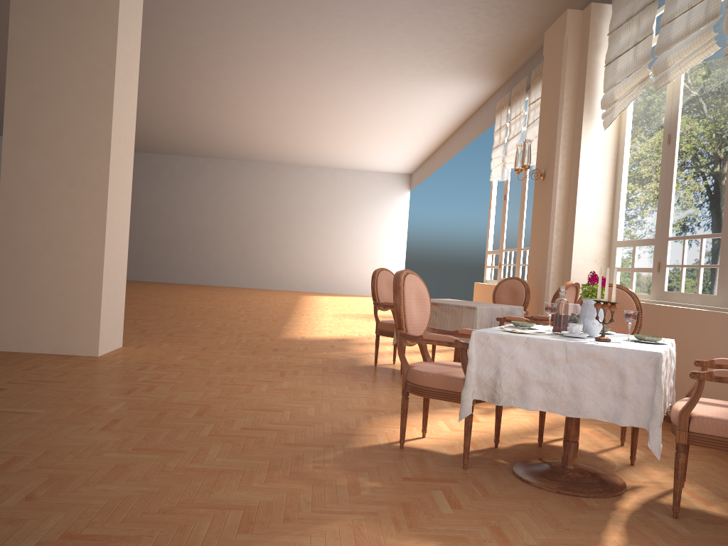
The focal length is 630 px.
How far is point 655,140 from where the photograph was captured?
16.8ft

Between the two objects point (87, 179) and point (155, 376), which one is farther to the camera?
point (87, 179)

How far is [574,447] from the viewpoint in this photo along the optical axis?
294 cm

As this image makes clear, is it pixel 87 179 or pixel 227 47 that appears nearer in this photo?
pixel 87 179

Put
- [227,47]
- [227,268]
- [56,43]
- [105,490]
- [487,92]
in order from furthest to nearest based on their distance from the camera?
1. [227,268]
2. [487,92]
3. [227,47]
4. [56,43]
5. [105,490]

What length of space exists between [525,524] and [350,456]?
969 mm

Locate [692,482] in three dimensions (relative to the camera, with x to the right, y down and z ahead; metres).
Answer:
(1.58, 0.97, 3.04)

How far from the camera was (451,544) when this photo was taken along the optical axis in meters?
2.16

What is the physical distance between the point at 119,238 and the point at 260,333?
256cm

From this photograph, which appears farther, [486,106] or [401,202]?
[401,202]

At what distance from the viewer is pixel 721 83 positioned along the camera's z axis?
4294 mm

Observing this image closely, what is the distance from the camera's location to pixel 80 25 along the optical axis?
17.5ft

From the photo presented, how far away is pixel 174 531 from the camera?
2.11 m

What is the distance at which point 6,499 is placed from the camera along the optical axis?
7.48 ft

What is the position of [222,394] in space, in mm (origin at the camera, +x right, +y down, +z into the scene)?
(-957, 770, 4276)

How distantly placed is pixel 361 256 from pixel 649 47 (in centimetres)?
1555

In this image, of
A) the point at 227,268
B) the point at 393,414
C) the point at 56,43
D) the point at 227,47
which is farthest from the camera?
the point at 227,268

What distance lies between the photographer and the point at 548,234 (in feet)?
19.6

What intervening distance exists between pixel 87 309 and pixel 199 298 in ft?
26.7

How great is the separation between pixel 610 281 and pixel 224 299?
9663 millimetres

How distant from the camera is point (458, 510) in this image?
2471 millimetres

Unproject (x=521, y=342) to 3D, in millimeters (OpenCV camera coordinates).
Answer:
(677, 265, 2709)

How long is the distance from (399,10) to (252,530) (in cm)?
676
